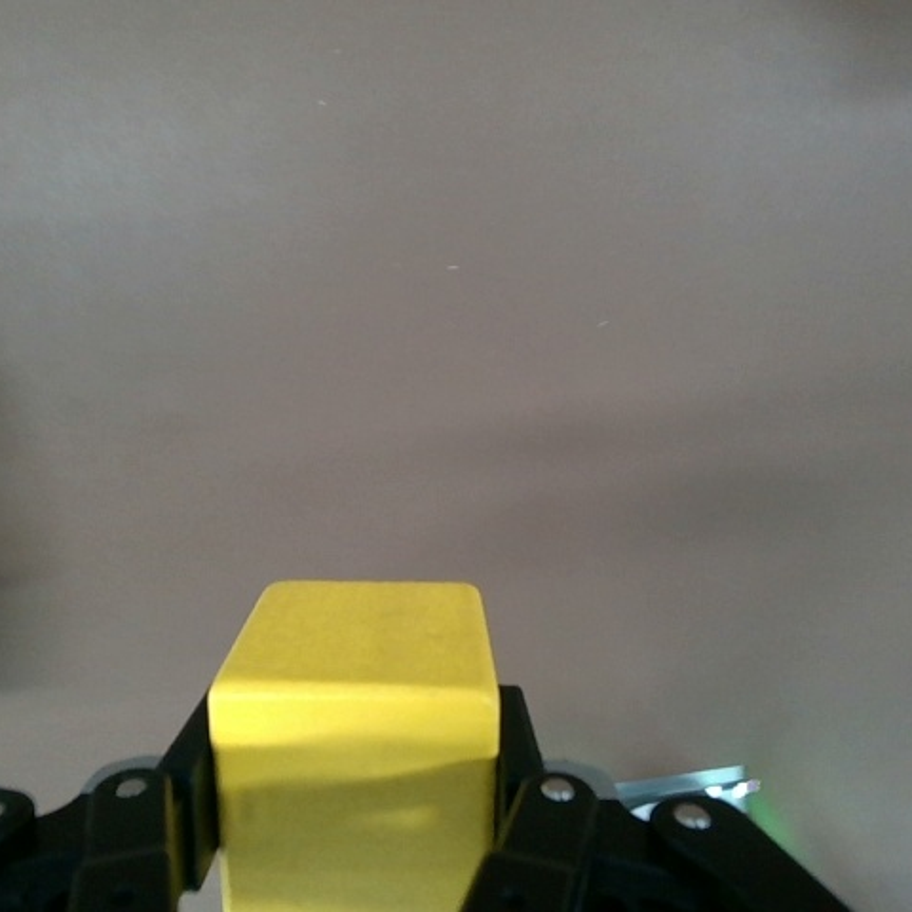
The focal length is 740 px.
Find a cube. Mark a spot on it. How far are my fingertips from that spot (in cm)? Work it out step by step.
Where the fingertips would meet: pixel (370, 726), depth ≈ 16.4 cm
Cube: pixel (354, 732), depth ≈ 12.8 cm
Ahead = object depth - fingertip depth = 12.8 - 16.4 = -3.6 cm
Right of the fingertips ≈ 0.0 cm
Down from the fingertips ≈ -1.2 cm
Total distance = √(ahead² + right² + down²) = √((-3.6)² + 0.0² + (-1.2)²) = 3.8 cm
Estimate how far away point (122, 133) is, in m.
0.504
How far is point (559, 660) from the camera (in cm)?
63.4
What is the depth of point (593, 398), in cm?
57.6
